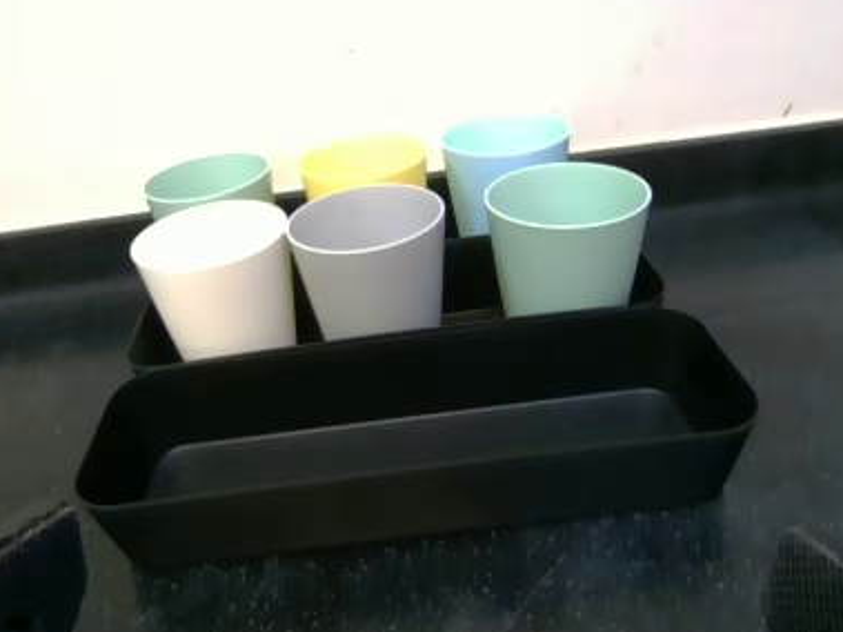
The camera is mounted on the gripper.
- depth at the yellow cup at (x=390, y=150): 43.4 centimetres.
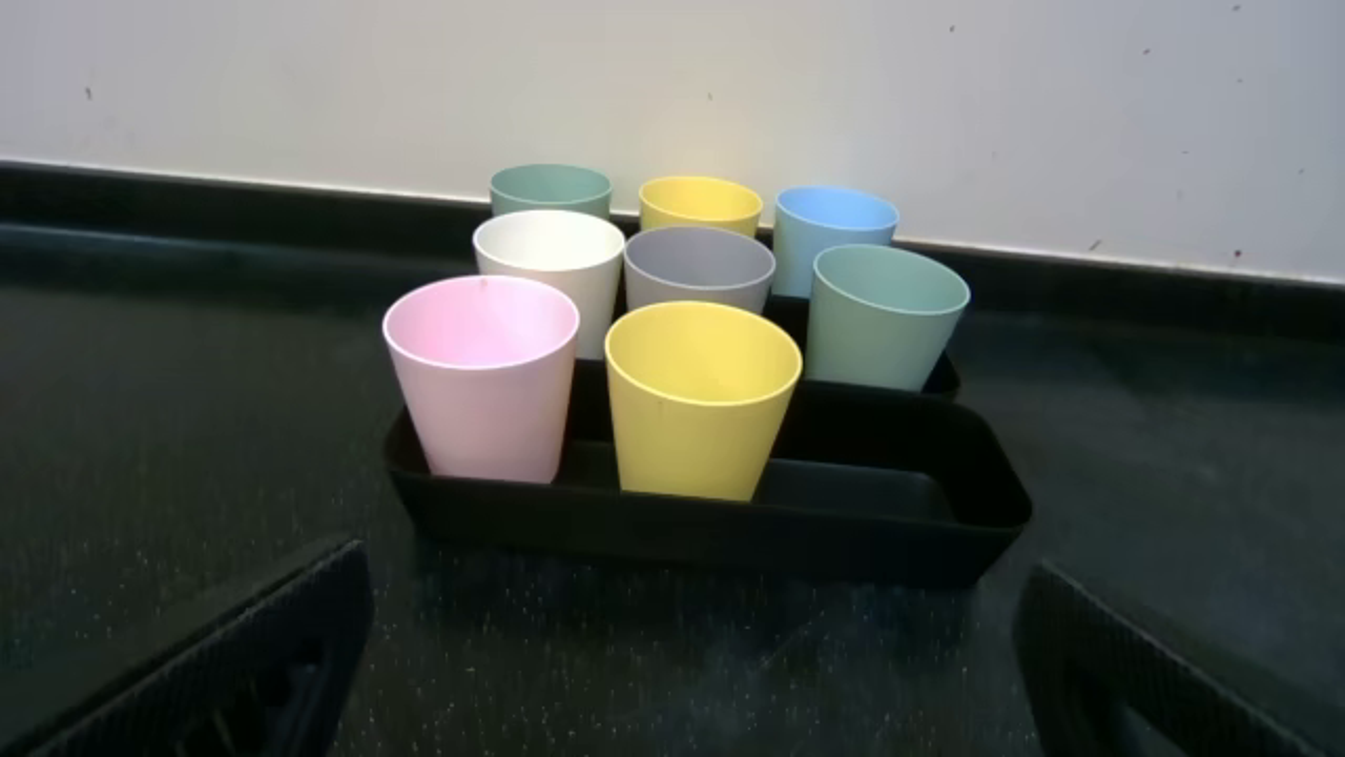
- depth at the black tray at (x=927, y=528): 25.5 centimetres.
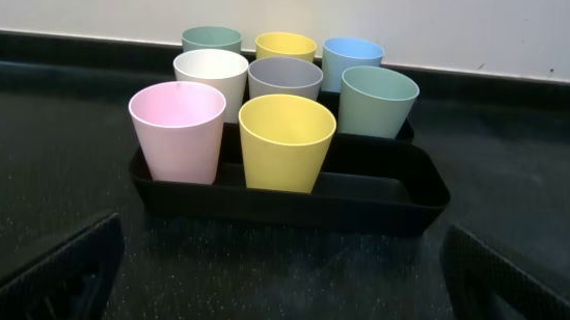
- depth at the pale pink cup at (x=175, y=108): 29.7 centimetres.
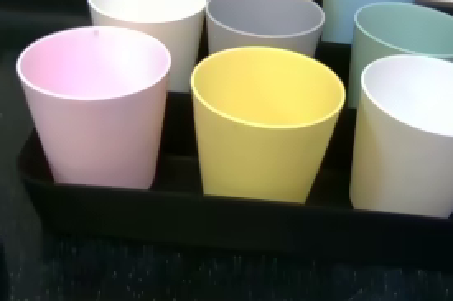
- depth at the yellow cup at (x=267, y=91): 29.4 centimetres.
